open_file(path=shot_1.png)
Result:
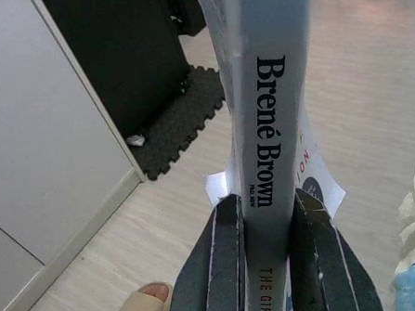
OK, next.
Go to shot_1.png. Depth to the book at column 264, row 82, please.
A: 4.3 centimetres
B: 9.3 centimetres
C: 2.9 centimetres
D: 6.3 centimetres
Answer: D
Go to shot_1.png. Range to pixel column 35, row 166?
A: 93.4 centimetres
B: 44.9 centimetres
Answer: A
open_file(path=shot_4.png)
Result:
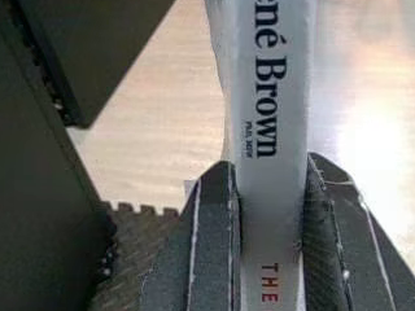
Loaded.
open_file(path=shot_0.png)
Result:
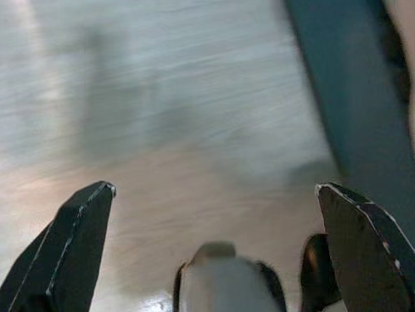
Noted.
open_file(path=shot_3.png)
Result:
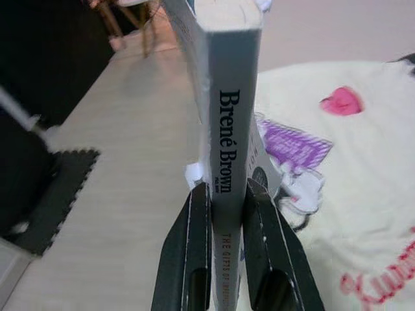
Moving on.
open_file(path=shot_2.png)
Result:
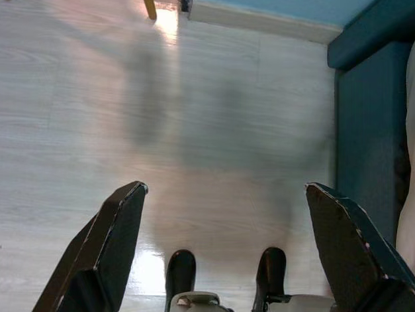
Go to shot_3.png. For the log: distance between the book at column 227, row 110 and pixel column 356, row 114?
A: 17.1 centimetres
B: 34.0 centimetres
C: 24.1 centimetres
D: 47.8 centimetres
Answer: D
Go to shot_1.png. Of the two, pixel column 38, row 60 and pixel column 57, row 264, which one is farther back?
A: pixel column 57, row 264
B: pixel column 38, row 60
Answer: A
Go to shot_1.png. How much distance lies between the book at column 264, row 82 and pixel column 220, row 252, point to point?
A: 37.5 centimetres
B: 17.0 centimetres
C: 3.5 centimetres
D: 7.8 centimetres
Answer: C
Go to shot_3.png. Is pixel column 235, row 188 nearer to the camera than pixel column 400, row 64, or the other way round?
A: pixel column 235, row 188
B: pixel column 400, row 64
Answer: A
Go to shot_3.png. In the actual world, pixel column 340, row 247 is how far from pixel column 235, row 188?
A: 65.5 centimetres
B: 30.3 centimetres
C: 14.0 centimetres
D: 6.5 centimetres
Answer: B
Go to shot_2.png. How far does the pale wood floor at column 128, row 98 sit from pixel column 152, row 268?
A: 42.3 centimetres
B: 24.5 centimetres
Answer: A
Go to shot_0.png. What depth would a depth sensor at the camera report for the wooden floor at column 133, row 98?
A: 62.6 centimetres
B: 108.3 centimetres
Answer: A
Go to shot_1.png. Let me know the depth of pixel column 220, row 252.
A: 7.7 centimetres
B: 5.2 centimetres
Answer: A
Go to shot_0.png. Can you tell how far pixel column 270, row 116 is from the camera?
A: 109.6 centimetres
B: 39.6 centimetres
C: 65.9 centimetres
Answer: C
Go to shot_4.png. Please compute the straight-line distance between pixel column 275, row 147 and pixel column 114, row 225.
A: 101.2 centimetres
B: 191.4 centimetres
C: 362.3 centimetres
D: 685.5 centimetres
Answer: A
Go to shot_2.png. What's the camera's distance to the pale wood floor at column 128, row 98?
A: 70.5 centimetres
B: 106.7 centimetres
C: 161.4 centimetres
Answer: A
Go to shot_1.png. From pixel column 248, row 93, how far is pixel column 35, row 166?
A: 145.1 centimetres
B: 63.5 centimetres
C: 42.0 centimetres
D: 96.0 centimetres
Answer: D
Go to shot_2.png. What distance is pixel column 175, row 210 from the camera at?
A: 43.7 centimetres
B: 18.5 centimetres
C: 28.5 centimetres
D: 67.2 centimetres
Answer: D
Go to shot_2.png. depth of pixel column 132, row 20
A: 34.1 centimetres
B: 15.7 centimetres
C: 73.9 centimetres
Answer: C
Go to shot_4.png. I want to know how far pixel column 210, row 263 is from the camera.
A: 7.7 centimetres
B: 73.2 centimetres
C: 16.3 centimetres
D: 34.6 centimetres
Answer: A
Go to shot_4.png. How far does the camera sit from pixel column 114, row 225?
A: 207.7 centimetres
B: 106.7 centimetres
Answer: B
